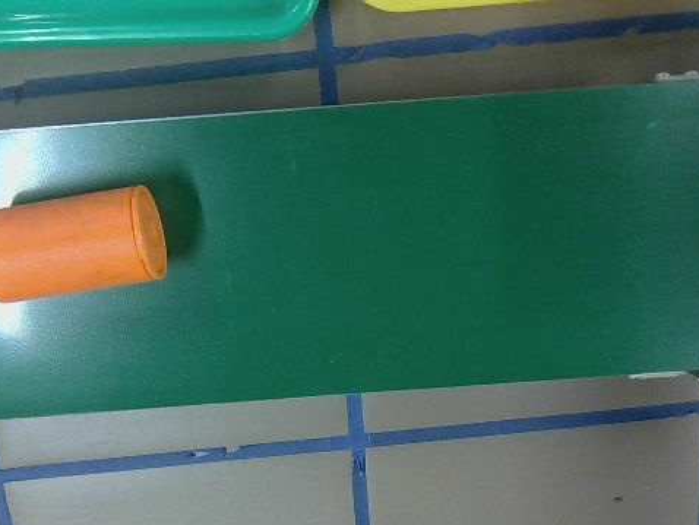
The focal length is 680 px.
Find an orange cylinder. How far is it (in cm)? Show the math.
Pixel: (95, 240)
Endpoints: (60, 200), (75, 292)
Apparent size = √((75 - 60)² + (292 - 200)²) = 93 px
Real size ≈ 4.5 cm
Depth = focal length · real size / apparent size = 680 · 4.5 / 93 = 32.9 cm
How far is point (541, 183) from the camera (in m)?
0.34
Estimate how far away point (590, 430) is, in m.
0.46
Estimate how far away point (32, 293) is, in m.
0.33
